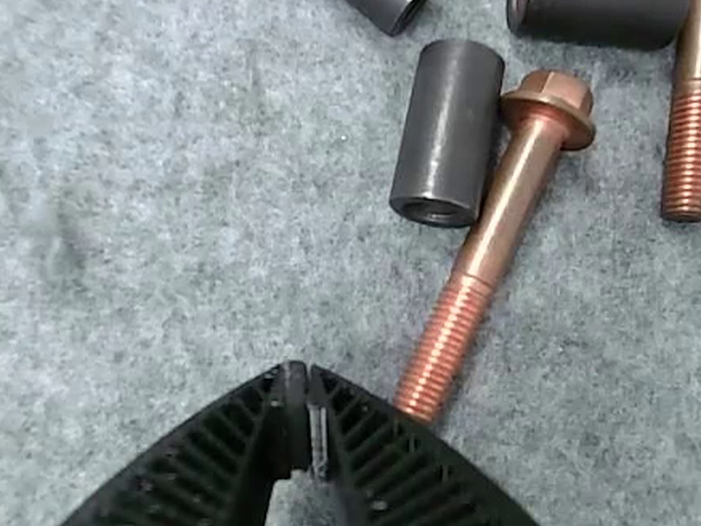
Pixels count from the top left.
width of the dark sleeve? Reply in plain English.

The dark sleeve is approximately 18 mm in width.

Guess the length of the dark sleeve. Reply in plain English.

Taking its longest dimension, the dark sleeve measures about 36 mm.

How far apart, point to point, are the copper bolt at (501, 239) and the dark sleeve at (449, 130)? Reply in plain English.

A straight line from the copper bolt to the dark sleeve would be 24 mm long.

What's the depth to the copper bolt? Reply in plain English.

The copper bolt is at a depth of 144 mm.

